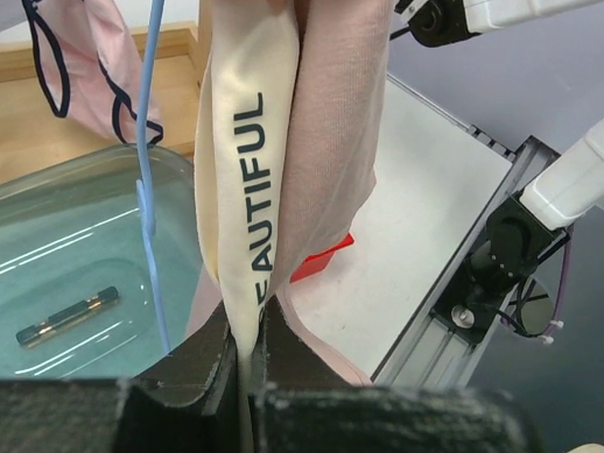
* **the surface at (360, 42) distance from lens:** 0.093 m.
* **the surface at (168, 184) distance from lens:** 0.517 m.
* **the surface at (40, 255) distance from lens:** 0.483 m.
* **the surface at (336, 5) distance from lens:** 0.089 m.
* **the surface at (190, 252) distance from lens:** 0.530 m.
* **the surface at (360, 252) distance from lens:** 0.590 m.
